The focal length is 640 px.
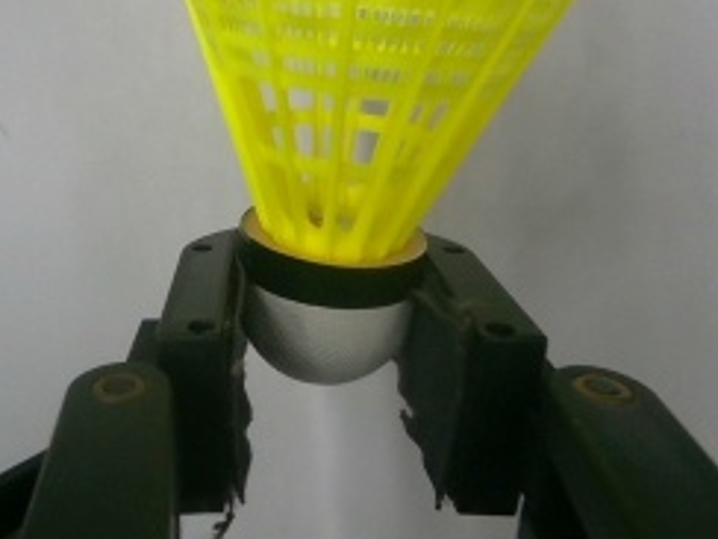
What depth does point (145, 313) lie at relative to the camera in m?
0.160

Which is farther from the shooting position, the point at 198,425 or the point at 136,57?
the point at 136,57

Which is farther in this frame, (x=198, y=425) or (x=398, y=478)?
(x=398, y=478)

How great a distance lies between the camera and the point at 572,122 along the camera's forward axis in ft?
0.538

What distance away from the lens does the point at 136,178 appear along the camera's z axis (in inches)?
6.20

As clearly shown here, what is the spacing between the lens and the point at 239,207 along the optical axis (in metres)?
0.160

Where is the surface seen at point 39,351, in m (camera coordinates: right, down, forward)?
(-0.085, 0.022, 0.160)

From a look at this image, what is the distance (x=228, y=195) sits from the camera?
0.159 metres

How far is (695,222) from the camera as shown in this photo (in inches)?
6.62

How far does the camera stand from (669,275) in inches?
6.64

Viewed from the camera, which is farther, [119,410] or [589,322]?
[589,322]

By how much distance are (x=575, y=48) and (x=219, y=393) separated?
0.435 ft

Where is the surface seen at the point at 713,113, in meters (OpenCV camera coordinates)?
(0.083, -0.038, 0.166)

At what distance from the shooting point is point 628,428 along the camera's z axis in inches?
2.68

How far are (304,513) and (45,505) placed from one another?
0.126m

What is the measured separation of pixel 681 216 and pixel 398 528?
10.4 cm

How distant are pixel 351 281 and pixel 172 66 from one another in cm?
10.8

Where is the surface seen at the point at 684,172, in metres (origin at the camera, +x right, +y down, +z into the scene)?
(0.077, -0.024, 0.167)

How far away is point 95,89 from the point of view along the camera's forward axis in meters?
0.155

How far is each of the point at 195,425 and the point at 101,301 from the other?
0.102 meters

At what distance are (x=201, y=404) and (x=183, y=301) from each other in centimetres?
1.4
